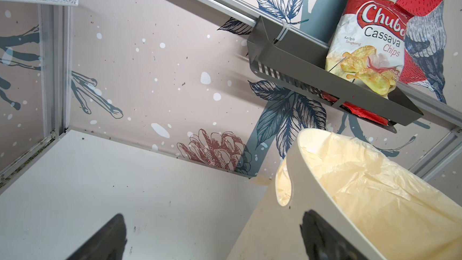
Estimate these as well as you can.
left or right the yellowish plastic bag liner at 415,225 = Right.
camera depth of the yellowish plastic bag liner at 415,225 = 25.2 cm.
